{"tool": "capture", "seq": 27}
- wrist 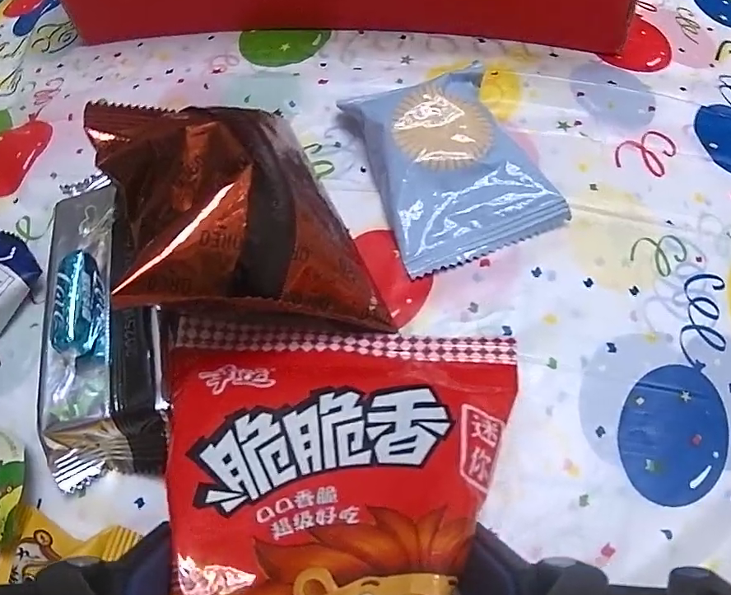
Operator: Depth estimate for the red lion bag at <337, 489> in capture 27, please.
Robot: It's 13.0 cm away.
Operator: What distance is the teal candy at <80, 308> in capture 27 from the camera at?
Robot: About 17.8 cm.
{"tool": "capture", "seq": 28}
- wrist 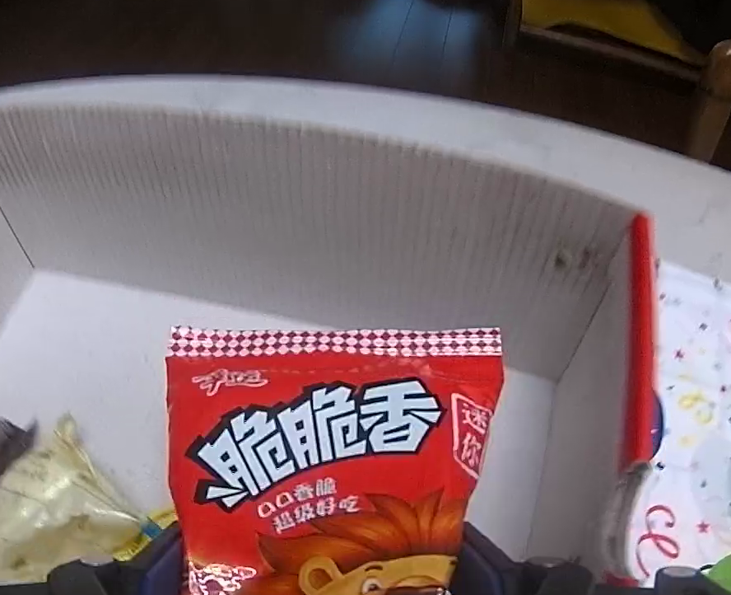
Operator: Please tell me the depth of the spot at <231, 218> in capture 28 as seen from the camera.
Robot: Depth: 24.0 cm.
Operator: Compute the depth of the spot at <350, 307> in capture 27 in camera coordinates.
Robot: I'd say 17.9 cm.
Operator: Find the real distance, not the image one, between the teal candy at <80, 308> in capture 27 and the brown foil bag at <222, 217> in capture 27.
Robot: Estimated: 6.0 cm.
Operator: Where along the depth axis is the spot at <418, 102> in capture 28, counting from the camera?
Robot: Somewhere near 39.1 cm.
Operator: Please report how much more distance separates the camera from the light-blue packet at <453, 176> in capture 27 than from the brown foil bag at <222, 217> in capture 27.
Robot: Estimated 5.0 cm.
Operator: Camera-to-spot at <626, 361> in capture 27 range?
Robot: It's about 18.3 cm away.
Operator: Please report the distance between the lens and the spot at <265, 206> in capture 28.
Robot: Depth: 23.0 cm.
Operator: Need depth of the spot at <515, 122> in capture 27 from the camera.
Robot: Around 23.6 cm.
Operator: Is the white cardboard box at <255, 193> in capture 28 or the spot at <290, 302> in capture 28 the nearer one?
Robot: The white cardboard box at <255, 193> in capture 28 is the nearer one.
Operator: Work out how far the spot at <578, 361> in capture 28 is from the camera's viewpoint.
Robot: Looks like 22.8 cm.
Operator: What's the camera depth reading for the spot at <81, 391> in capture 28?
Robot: Somewhere near 25.9 cm.
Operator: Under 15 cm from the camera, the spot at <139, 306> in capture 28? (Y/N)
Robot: N
